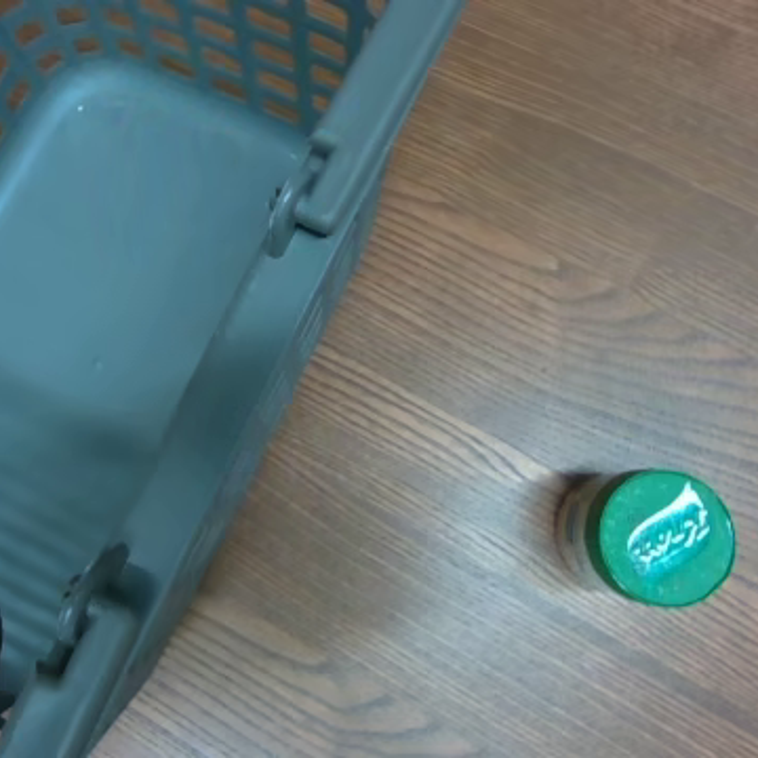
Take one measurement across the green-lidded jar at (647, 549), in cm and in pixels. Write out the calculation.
Real span ~ 6.2 cm
Endpoints: (647, 470), (647, 603)
Span in the image = 603 - 470 = 133 px
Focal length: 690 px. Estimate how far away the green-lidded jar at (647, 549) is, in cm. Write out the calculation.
Distance from the camera = focal length * real span / span in the image = 690 * 6.2 / 133 = 32.2 cm
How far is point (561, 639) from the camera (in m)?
0.398
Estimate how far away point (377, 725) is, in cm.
39.2
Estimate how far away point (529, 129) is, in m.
0.457
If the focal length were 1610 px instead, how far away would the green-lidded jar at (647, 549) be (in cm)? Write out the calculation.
Distance from the camera = focal length * real span / span in the image = 1610 * 6.2 / 133 = 75.1 cm
